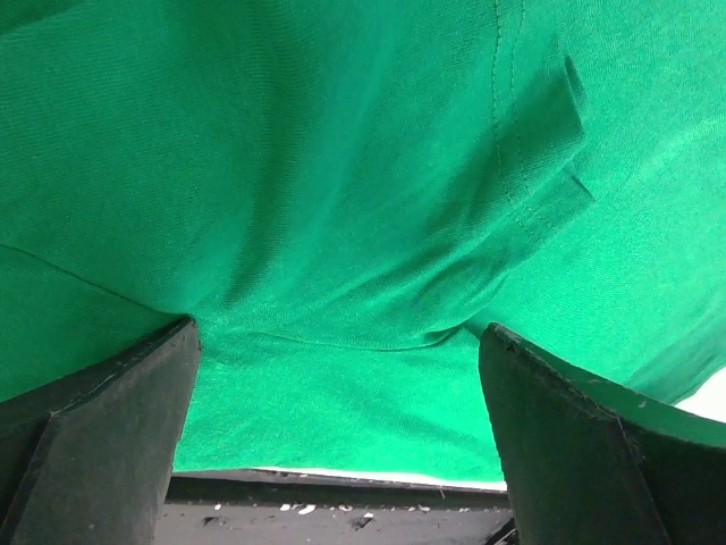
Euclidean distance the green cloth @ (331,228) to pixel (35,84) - 8.4 cm.
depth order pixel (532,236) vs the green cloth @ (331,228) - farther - Pixel (532,236).
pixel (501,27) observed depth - 13.7 cm.
